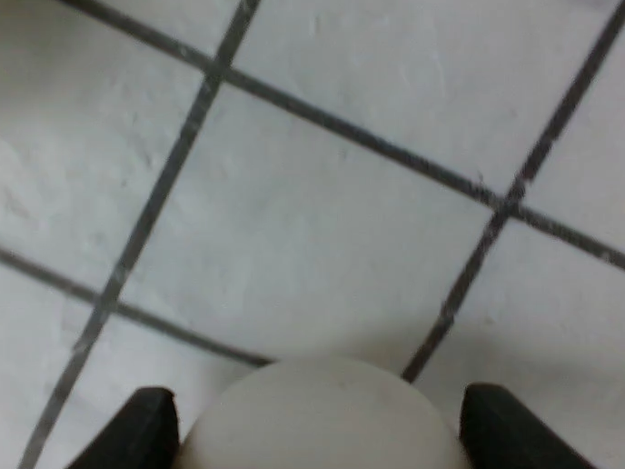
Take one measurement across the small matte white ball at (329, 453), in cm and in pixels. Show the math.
True size ≈ 3.5 cm
Edge pixels: (181, 453), (464, 453)
Apparent size = 464 - 181 = 283 px
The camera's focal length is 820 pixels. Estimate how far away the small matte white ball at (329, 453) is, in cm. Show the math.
Depth = focal length · true size / apparent size = 820 · 3.5 / 283 = 10.1 cm
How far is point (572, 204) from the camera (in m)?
0.123
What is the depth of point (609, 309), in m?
0.127
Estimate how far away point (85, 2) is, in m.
0.113
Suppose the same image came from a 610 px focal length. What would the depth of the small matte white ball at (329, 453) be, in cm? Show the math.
Depth = focal length · true size / apparent size = 610 · 3.5 / 283 = 7.5 cm
